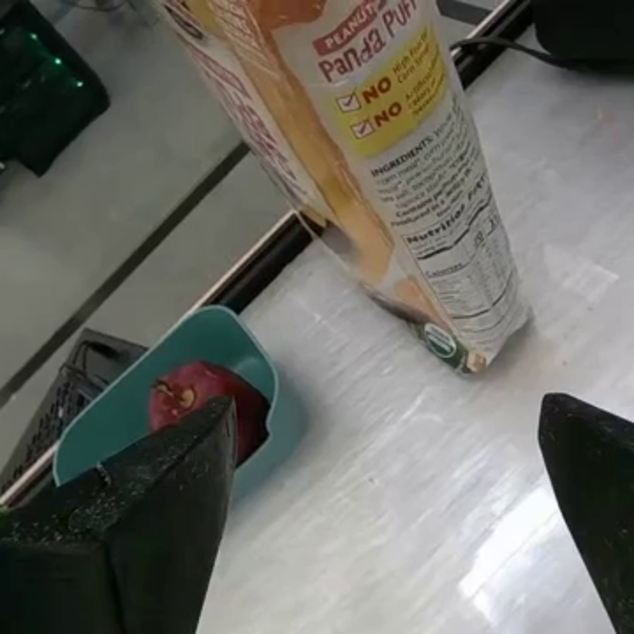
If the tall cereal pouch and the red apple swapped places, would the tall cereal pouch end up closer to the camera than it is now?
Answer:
no
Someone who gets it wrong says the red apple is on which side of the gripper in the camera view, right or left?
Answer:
right
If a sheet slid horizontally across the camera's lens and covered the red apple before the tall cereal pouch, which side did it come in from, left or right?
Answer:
left
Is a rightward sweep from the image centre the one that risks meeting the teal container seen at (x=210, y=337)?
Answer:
no
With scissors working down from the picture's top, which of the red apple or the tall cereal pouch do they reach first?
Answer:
the tall cereal pouch
